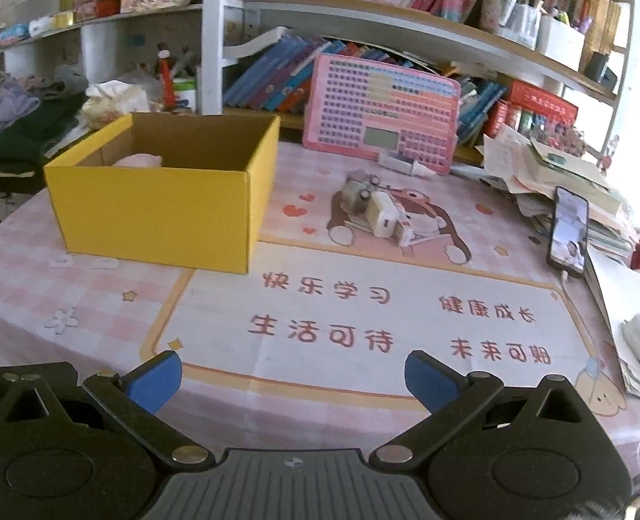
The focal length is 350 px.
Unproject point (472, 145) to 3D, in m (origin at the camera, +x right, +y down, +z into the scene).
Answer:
(0.378, -0.279, 0.762)

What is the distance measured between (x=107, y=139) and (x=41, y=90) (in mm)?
454

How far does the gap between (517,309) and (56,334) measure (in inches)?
20.28

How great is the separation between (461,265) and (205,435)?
0.368 m

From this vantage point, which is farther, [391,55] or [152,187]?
[391,55]

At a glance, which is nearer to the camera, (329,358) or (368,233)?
(329,358)

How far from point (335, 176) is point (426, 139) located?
0.772 feet

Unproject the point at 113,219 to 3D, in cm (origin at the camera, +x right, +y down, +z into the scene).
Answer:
(-21.7, -4.5, 31.9)

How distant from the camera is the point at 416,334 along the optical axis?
0.330 metres

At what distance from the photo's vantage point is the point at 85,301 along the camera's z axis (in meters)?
0.295

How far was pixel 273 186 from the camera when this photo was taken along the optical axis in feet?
1.753

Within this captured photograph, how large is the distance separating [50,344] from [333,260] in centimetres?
32.0

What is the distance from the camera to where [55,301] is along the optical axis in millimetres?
286

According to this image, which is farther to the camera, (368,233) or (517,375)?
(368,233)

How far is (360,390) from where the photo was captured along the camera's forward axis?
0.893 feet

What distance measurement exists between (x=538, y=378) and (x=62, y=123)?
2.973 ft

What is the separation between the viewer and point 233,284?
35.0cm

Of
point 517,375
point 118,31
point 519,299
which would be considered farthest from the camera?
point 118,31

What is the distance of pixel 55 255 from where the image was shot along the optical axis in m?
0.338

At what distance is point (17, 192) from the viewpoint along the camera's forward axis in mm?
499

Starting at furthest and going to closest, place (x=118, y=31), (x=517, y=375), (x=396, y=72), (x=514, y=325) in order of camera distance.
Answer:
(x=118, y=31), (x=396, y=72), (x=514, y=325), (x=517, y=375)

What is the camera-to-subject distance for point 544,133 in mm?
666

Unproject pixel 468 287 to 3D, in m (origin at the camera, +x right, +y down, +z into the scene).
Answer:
(0.185, 0.033, 0.400)
